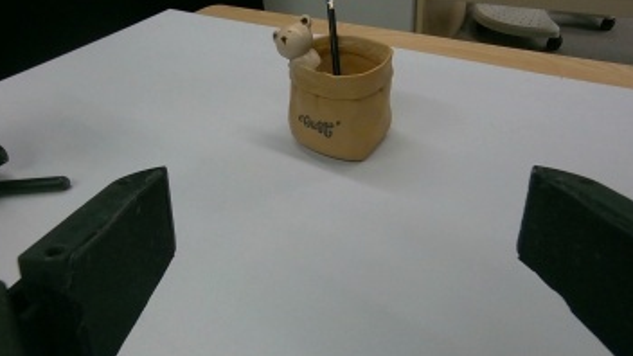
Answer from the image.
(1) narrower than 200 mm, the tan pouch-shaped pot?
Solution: yep
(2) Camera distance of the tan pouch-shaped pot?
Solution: 284 mm
